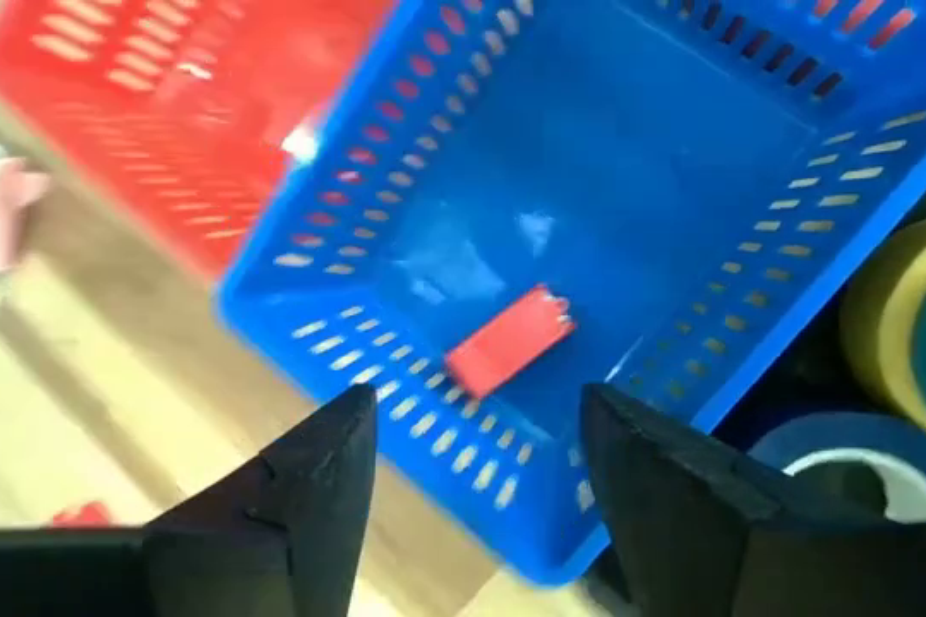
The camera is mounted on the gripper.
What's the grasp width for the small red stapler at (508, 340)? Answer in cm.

1.6 cm

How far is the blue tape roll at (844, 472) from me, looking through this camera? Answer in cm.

14.3 cm

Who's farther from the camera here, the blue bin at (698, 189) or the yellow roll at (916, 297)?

the blue bin

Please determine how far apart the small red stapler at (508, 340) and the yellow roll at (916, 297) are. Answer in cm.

9.8 cm

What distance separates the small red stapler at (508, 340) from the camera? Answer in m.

0.158 m

